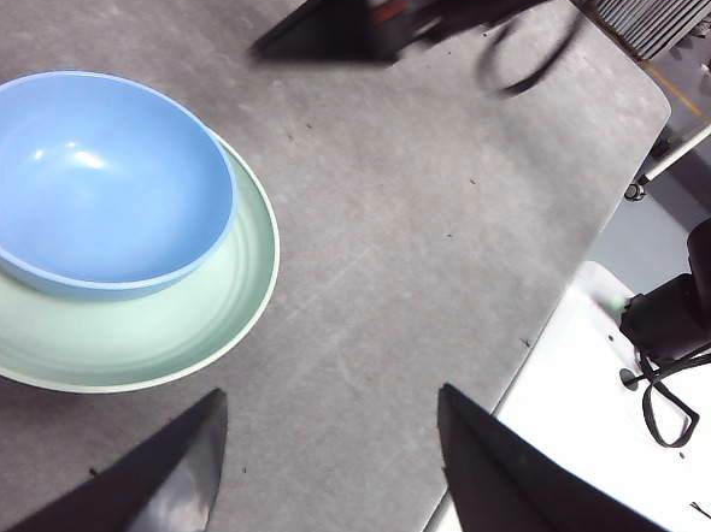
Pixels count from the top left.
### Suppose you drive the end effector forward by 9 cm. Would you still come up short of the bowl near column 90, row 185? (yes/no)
yes

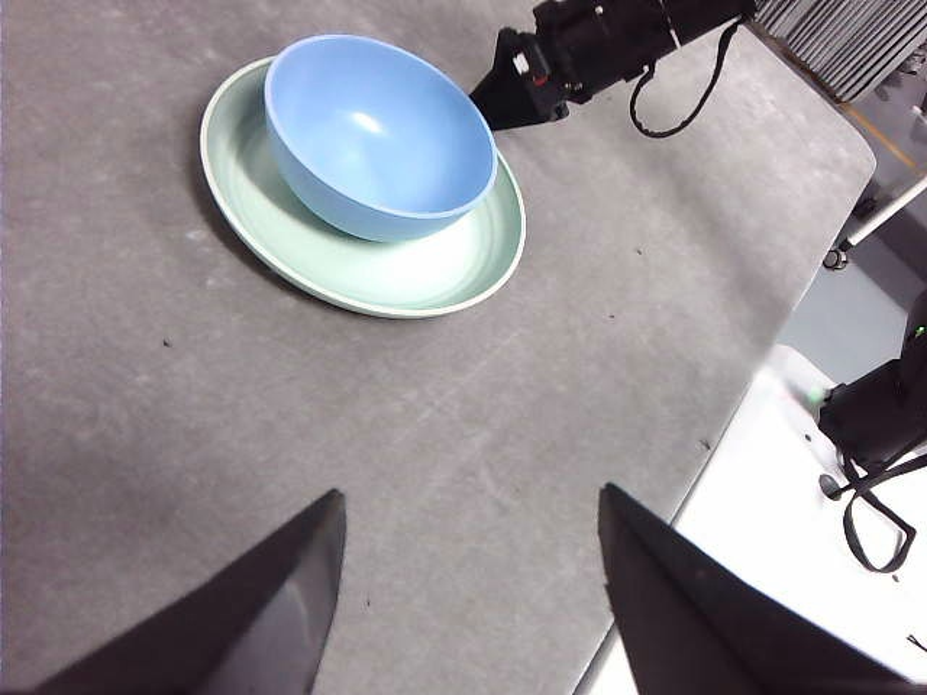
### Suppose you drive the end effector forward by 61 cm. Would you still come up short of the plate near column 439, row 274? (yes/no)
no

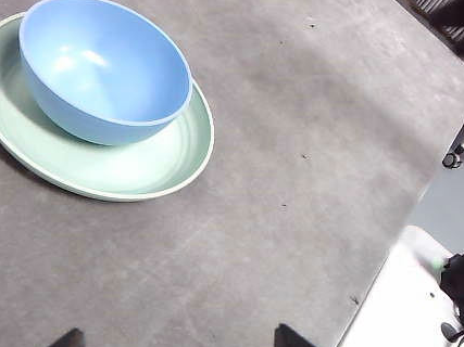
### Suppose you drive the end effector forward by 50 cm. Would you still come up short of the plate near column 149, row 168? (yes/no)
no

